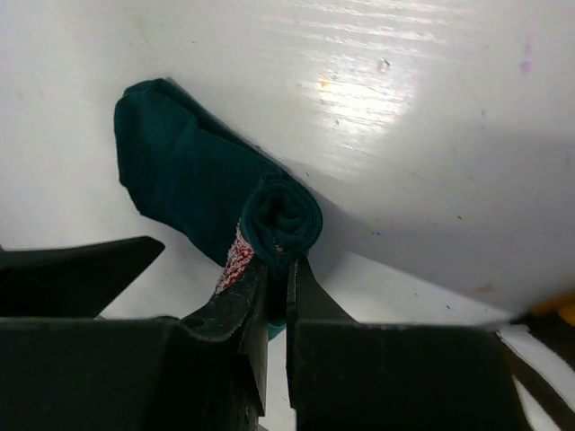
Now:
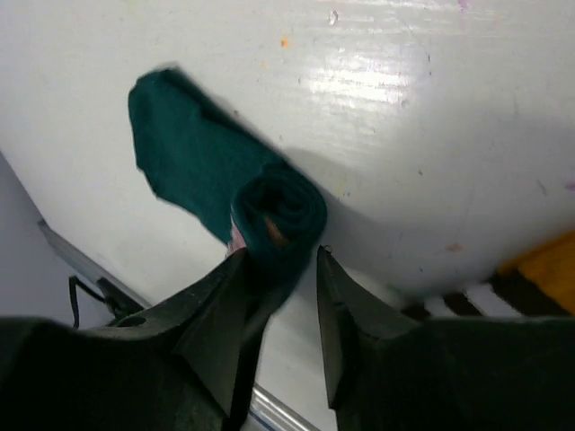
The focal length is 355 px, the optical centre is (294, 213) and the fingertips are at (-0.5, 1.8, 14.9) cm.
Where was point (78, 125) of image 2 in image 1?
[54, 143]
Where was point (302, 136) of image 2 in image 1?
[333, 175]
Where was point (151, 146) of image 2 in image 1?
[137, 160]
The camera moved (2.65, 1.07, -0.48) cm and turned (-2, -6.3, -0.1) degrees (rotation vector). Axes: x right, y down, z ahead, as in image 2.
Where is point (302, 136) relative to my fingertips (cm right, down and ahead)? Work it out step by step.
Match in image 1: (333, 175)
Lens distortion: small
Corrected for the turn = (333, 175) rotated by (2, 6.3, 0.1) degrees = (373, 162)
Disparity in x = 373 - 302 = 71 px
Pixels from centre = 373 - 294 = 79 px
Depth = (focal length * move right - pixels from centre * move ahead) / disparity = (355 * 2.65 - 79 * (-0.48)) / 71 = (940.75 - (-37.92)) / 71 = 978.67 / 71 = 13.8 cm
Right of the camera = (x - centre x) * depth / focal length = (302 - 294) * 13.8 / 355 = 0.3 cm
Down from the camera = (y - centre y) * depth / focal length = (136 - 213) * 13.8 / 355 = -3.0 cm
From the fingertips = (right, down, depth) - fingertips = (0.3, -3.0, 13.8) - (-0.5, 1.8, 14.9) = (0.8, -4.8, -1.1) cm
Is that point where the fingertips would close? no
